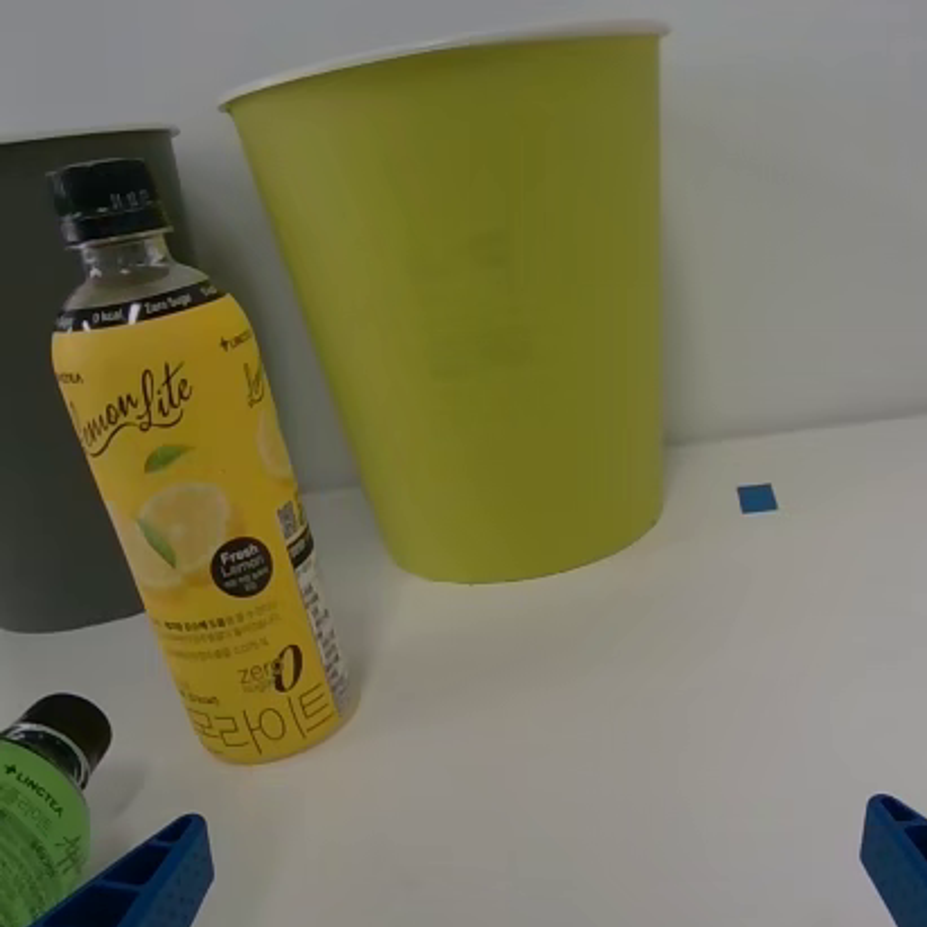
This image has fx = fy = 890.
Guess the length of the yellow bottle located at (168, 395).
Around 20.5 cm long.

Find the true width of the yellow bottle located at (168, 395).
About 5.9 cm.

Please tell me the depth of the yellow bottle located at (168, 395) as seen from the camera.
Maybe 27.1 cm.

